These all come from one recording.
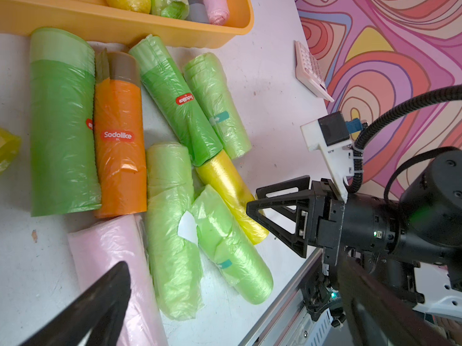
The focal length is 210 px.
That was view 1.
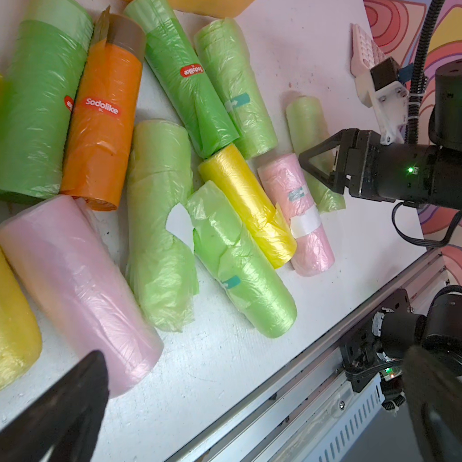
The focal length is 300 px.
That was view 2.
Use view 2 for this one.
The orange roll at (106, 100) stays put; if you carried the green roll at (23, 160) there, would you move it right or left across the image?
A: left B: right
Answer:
B: right
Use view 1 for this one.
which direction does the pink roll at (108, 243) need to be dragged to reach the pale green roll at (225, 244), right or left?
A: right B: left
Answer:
A: right
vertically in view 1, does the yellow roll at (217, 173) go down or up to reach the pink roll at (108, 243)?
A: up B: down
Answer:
B: down
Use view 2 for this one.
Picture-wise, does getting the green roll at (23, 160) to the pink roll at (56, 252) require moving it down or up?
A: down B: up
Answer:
A: down
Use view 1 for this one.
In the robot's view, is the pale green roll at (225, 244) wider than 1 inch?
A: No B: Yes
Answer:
B: Yes
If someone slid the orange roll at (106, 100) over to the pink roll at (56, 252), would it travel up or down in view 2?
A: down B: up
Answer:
A: down
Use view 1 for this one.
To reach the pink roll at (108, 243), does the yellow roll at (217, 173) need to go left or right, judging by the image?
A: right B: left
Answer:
B: left
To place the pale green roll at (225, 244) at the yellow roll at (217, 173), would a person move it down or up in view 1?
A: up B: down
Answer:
A: up
